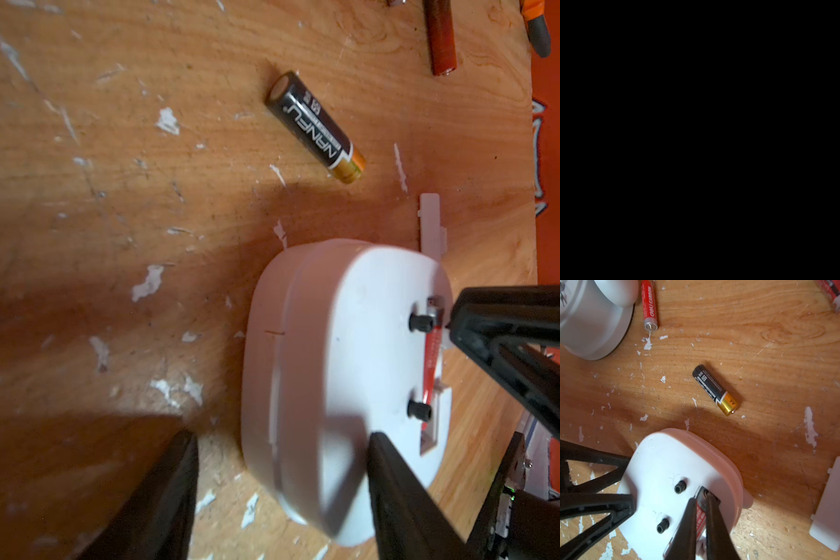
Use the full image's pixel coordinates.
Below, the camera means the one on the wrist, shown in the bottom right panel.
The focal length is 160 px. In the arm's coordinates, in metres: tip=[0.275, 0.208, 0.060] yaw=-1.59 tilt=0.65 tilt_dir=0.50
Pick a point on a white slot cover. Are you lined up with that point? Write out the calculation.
White slot cover: pixel (839, 505)
Where the gripper would land if lowered vertically: (703, 506)
Offset right in the image ≈ 0.083 m
Offset up in the image ≈ -0.004 m
Image right, in the arm's axes = (cos(yaw), sin(yaw)) = (cos(-1.59), sin(-1.59)) = (-0.019, -1.000)
Image up, in the arm's axes = (-sin(yaw), cos(yaw)) = (1.000, -0.019)
Move = offset right × image right + offset up × image up = 0.083 × (-0.019, -1.000) + (-0.004) × (1.000, -0.019) = (-0.006, -0.083) m
Target = tip + move = (0.275, 0.208) + (-0.006, -0.083) = (0.269, 0.125) m
Length of the move = √((-0.006)² + (-0.083)²) = 0.083 m
Lined up (within 0.02 m)? 0.083 ≥ 0.02, so no
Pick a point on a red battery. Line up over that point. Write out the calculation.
Red battery: pixel (700, 518)
Where the gripper would land if lowered vertically: (703, 506)
Offset right in the image ≈ 0.000 m
Offset up in the image ≈ -0.003 m
Image right, in the arm's axes = (cos(yaw), sin(yaw)) = (cos(-1.59), sin(-1.59)) = (-0.019, -1.000)
Image up, in the arm's axes = (-sin(yaw), cos(yaw)) = (1.000, -0.019)
Move = offset right × image right + offset up × image up = 0.000 × (-0.019, -1.000) + (-0.003) × (1.000, -0.019) = (-0.003, 0.000) m
Target = tip + move = (0.275, 0.208) + (-0.003, 0.000) = (0.272, 0.208) m
Length of the move = √((-0.003)² + 0.000²) = 0.003 m
Lined up to begin with (within 0.02 m)? 0.003 < 0.02, so yes
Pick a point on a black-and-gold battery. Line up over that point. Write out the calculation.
Black-and-gold battery: pixel (714, 389)
Where the gripper would land if lowered vertically: (703, 506)
Offset right in the image ≈ -0.002 m
Offset up in the image ≈ 0.075 m
Image right, in the arm's axes = (cos(yaw), sin(yaw)) = (cos(-1.59), sin(-1.59)) = (-0.019, -1.000)
Image up, in the arm's axes = (-sin(yaw), cos(yaw)) = (1.000, -0.019)
Move = offset right × image right + offset up × image up = -0.002 × (-0.019, -1.000) + 0.075 × (1.000, -0.019) = (0.075, 0.001) m
Target = tip + move = (0.275, 0.208) + (0.075, 0.001) = (0.350, 0.209) m
Length of the move = √(0.075² + 0.001²) = 0.075 m
Lined up to begin with (within 0.02 m)? 0.075 ≥ 0.02, so no
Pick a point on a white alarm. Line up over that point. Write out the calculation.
White alarm: pixel (667, 464)
Where the gripper would land if lowered vertically: (703, 506)
Offset right in the image ≈ -0.029 m
Offset up in the image ≈ 0.020 m
Image right, in the arm's axes = (cos(yaw), sin(yaw)) = (cos(-1.59), sin(-1.59)) = (-0.019, -1.000)
Image up, in the arm's axes = (-sin(yaw), cos(yaw)) = (1.000, -0.019)
Move = offset right × image right + offset up × image up = -0.029 × (-0.019, -1.000) + 0.020 × (1.000, -0.019) = (0.021, 0.029) m
Target = tip + move = (0.275, 0.208) + (0.021, 0.029) = (0.296, 0.237) m
Length of the move = √(0.021² + 0.029²) = 0.036 m
Lined up to begin with (within 0.02 m)? 0.036 ≥ 0.02, so no
